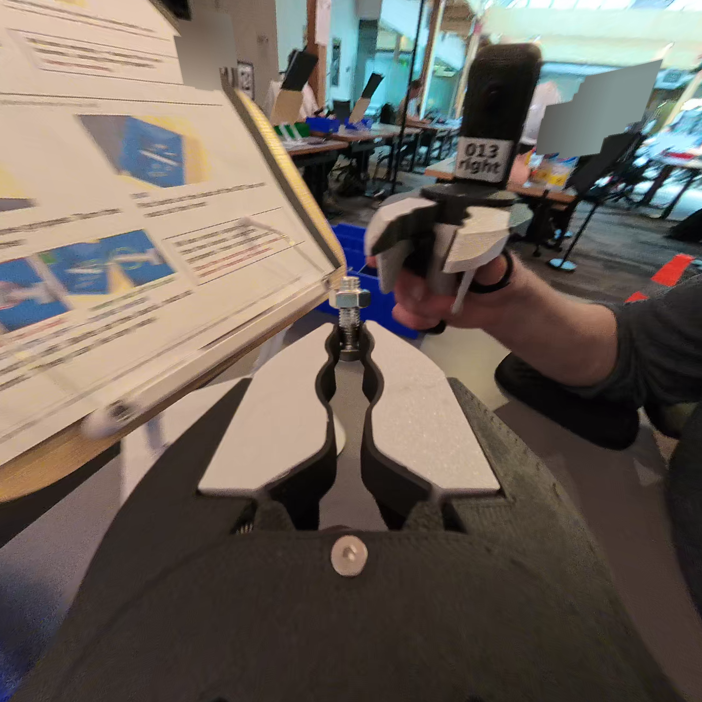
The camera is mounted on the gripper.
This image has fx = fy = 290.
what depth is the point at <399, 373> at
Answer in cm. 9.5 cm
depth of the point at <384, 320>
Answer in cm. 52.0 cm
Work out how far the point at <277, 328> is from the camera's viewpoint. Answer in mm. 261 mm
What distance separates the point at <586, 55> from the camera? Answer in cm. 484.0 cm
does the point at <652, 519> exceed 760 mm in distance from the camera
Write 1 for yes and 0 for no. 0
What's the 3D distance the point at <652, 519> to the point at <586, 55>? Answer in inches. 301.0 in
